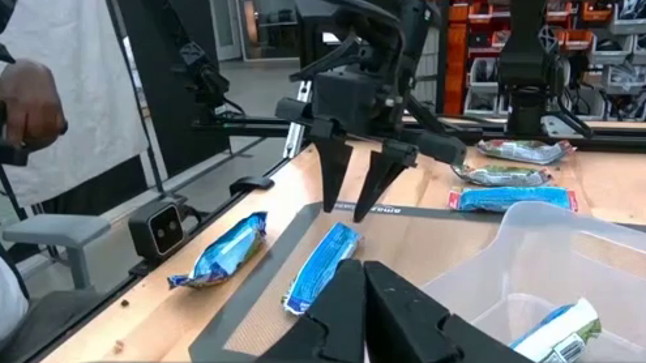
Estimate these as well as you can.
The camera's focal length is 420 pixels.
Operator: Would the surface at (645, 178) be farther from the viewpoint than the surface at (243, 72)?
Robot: Nope
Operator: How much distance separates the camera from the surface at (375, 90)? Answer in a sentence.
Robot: From the viewpoint of this photo, the surface at (375, 90) is 13.2 inches away.
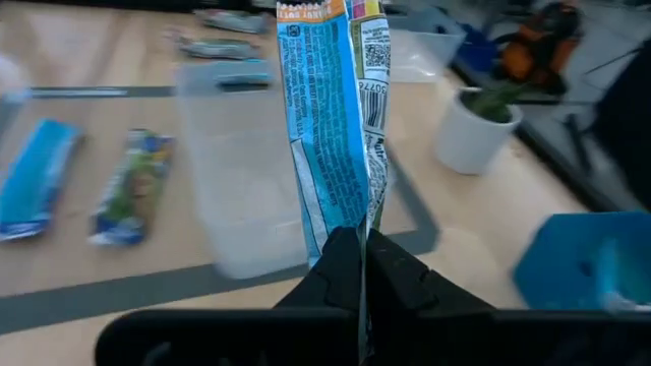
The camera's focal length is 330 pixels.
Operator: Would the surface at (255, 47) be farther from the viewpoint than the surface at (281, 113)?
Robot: Yep
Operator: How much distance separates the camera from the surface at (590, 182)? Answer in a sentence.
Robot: From the viewpoint of this photo, the surface at (590, 182) is 15.1 inches away.
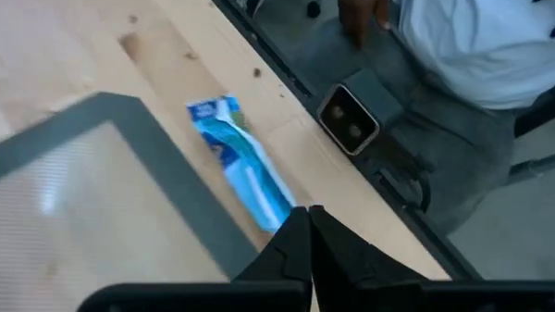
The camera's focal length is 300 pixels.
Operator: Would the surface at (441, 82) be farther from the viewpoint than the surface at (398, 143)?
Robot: Yep
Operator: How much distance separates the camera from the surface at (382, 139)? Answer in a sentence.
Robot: From the viewpoint of this photo, the surface at (382, 139) is 7.6 inches away.
